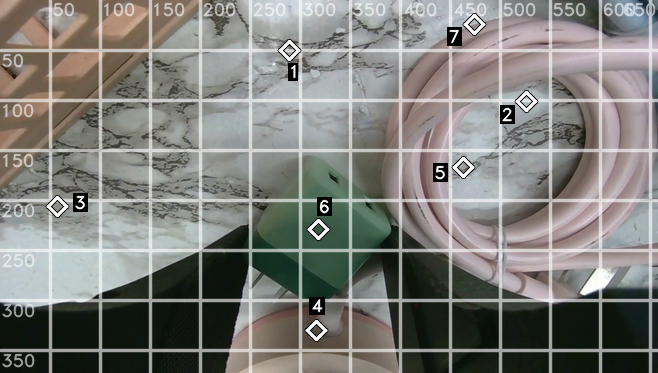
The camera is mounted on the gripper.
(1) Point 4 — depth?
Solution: Approximately 14.9 centimetres.
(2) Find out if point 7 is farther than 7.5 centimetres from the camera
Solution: Yes.
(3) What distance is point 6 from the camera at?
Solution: Approximately 11.9 centimetres.
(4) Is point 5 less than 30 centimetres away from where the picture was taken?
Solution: Yes.
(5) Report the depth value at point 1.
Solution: Approximately 12.5 centimetres.
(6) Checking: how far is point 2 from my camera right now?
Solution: Approximately 13.1 centimetres.
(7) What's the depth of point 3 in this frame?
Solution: Approximately 14.7 centimetres.
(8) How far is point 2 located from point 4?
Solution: Approximately 12.9 centimetres.
